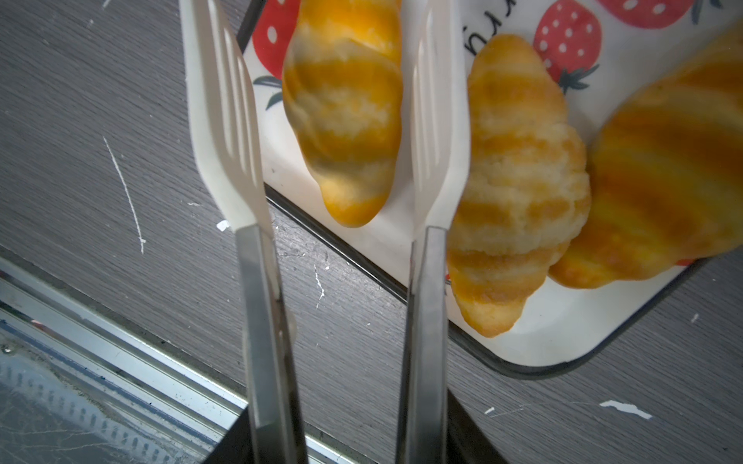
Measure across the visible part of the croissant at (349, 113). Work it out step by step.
True size ≈ 5.6 cm
Edge pixels: (286, 113), (400, 113)
Size in the image = 400 - 286 = 114 px
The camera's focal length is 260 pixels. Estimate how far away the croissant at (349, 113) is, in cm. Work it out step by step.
Depth = focal length · true size / size in the image = 260 · 5.6 / 114 = 12.8 cm
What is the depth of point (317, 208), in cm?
16.4
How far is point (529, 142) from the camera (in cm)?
10.9
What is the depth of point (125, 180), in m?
0.186
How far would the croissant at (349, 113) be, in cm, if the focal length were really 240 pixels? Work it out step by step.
Depth = focal length · true size / size in the image = 240 · 5.6 / 114 = 11.8 cm
